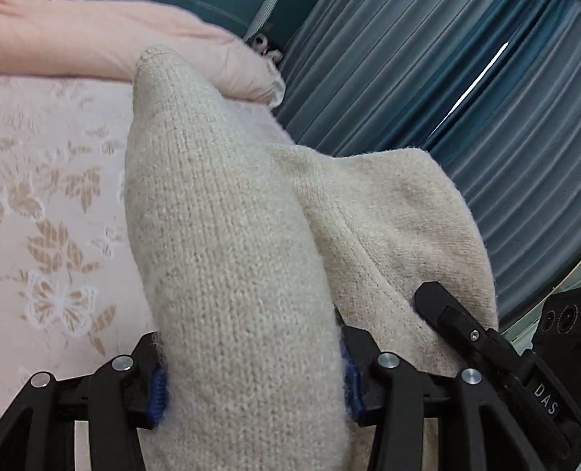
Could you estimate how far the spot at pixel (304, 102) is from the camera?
1.92 m.
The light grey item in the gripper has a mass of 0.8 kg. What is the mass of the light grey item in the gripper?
0.8 kg
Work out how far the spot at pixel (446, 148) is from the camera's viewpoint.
1.31 m.
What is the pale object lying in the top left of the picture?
A pillow
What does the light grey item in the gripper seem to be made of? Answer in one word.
Fabric
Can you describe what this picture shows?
A black gripper holds a soft, light grey piece of cloth up close to the camera, with a floral-patterned bed, a pale pink pillow and blue-grey curtains behind it.
